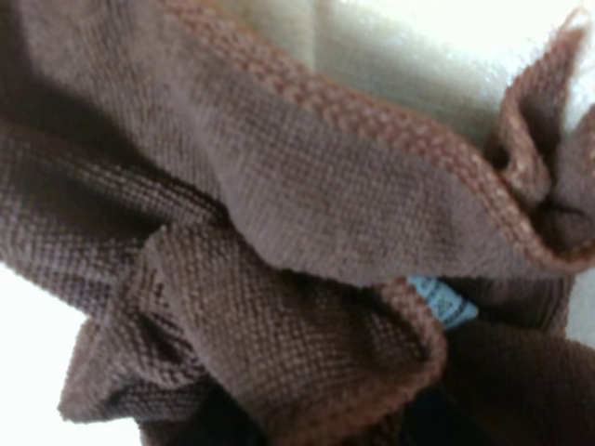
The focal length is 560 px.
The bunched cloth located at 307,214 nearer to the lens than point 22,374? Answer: Yes
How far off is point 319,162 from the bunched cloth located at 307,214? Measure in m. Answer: 0.008 meters or so.
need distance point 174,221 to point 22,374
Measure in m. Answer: About 0.099 meters.
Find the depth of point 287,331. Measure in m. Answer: Around 0.077 meters.
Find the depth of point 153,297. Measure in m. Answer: Depth: 0.084 meters.
